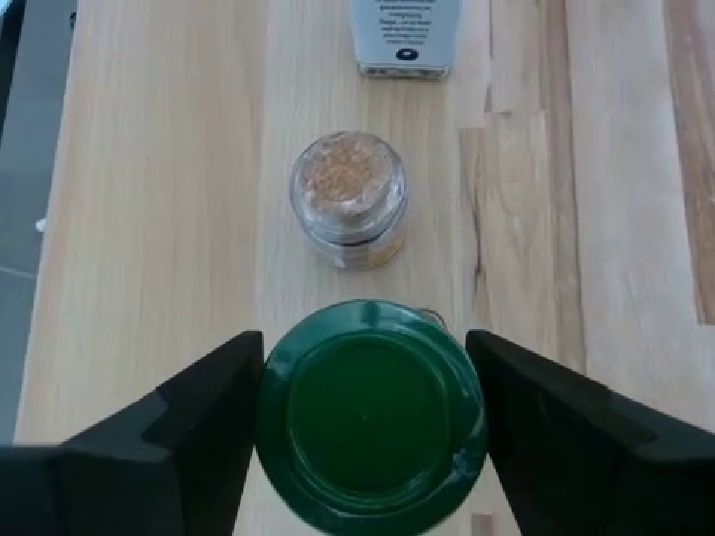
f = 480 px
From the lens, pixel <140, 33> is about 24 centimeters away.
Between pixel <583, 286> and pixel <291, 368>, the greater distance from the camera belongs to pixel <583, 286>.
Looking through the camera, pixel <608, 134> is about 36 centimeters away.
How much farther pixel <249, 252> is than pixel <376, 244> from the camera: 4 centimeters.
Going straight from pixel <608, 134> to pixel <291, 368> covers 35 centimeters.
